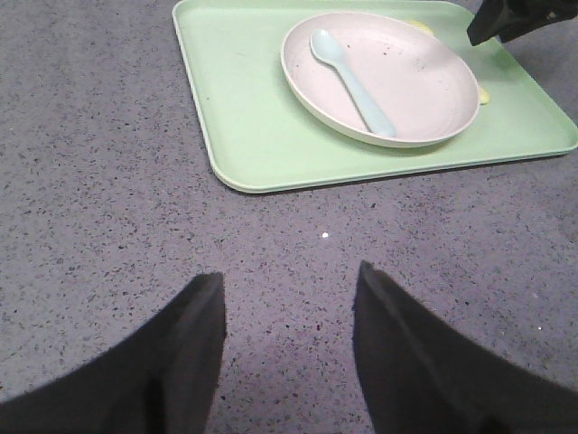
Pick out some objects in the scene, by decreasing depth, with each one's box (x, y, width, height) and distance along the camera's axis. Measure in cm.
- yellow object: [479, 85, 11, 20], 47.4 cm
- pink plate: [281, 12, 199, 136], 46.1 cm
- light blue spoon: [310, 29, 86, 108], 46.1 cm
- light green tray: [173, 0, 405, 193], 38.2 cm

